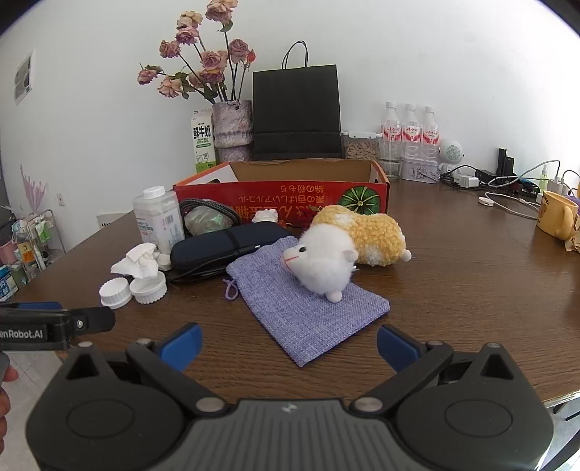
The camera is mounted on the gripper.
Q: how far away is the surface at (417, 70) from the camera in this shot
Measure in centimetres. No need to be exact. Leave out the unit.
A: 62
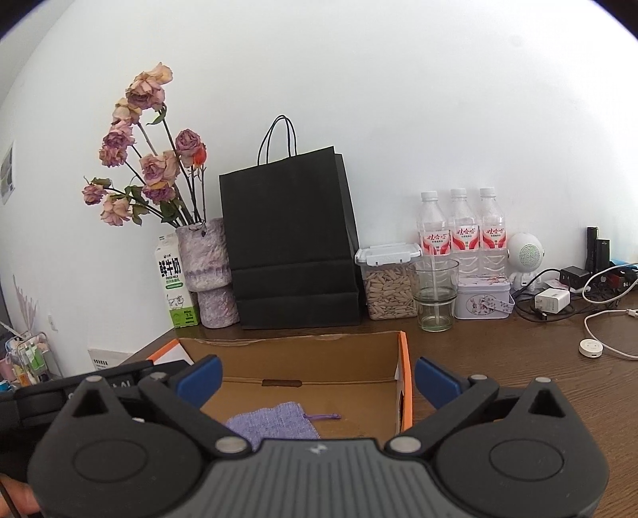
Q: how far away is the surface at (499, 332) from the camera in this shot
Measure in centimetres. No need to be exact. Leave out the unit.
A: 41
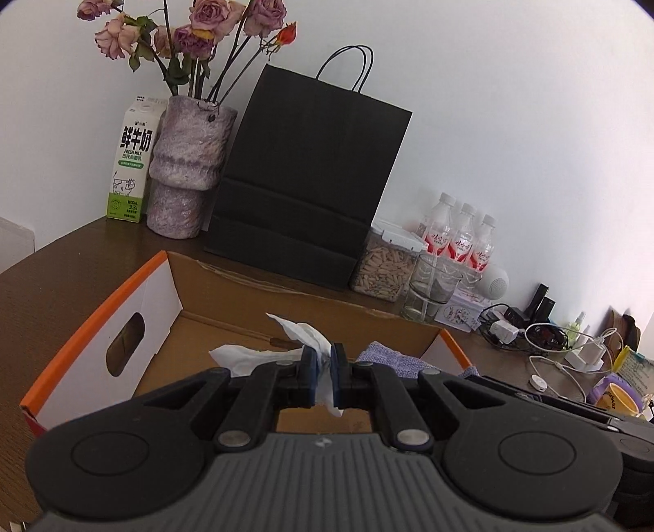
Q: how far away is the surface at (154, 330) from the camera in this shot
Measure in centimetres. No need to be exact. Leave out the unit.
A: 24
